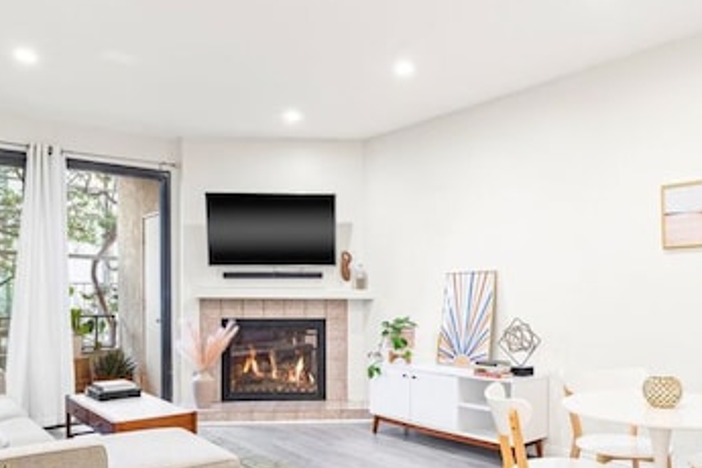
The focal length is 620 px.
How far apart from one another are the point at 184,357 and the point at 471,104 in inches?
132

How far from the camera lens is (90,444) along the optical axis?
7.51ft

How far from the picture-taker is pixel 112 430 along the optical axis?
354 cm

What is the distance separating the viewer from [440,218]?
516cm

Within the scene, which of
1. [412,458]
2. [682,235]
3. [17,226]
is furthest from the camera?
[17,226]

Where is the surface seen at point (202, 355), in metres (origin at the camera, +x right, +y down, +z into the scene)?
(-1.32, 1.10, 5.60)

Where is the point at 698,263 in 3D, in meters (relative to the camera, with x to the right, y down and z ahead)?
(1.96, 0.17, 3.39)

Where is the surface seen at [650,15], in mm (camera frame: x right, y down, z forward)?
(1563, -1127, 3277)

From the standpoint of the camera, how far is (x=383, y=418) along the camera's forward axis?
16.0 ft

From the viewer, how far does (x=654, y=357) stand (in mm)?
3527

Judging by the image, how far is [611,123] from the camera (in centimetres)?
392

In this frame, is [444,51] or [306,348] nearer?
[444,51]

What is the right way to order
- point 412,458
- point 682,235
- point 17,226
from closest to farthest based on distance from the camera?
1. point 682,235
2. point 412,458
3. point 17,226

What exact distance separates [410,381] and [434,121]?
2.17 metres

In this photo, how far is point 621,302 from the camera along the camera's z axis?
3.75 m

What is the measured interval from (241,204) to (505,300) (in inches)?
104

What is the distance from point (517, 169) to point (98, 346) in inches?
185

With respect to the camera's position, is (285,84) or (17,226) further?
(17,226)

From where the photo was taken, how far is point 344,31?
361cm

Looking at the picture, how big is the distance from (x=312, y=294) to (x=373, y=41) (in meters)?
2.67

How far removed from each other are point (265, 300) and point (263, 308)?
0.26ft

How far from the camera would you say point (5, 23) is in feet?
11.8

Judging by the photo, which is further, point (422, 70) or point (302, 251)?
point (302, 251)
